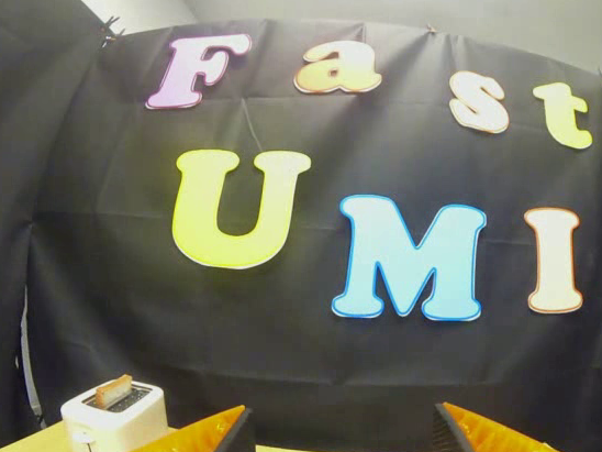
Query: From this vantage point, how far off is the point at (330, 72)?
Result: About 90.6 centimeters.
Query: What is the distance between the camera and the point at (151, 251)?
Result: The depth is 78.9 centimeters.
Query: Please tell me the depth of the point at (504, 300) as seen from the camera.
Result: The camera is 71.1 centimeters from the point at (504, 300).
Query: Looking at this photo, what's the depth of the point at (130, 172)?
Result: 84.9 centimeters from the camera.
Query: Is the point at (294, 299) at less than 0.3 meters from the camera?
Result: No.
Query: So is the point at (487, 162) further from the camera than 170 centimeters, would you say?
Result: No.
